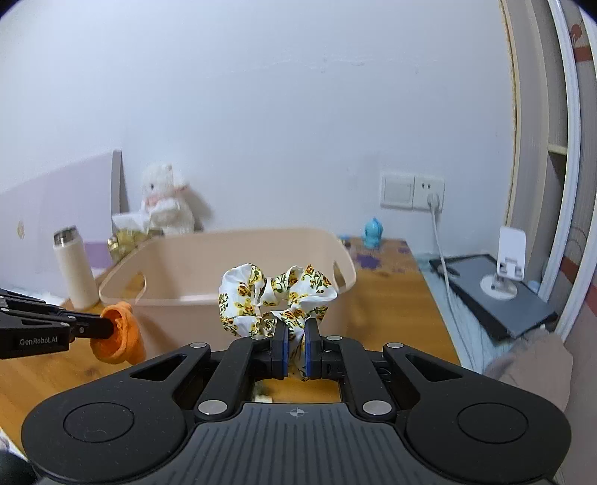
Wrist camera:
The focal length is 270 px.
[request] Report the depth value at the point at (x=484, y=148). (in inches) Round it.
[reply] About 22 in from the camera.
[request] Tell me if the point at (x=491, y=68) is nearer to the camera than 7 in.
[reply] No
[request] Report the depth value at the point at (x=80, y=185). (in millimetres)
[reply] It's about 726 mm away.
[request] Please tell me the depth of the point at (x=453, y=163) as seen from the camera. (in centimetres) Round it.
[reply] I'd estimate 61 cm.
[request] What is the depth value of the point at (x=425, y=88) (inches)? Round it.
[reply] Roughly 21 in.
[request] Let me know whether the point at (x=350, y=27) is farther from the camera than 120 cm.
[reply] No
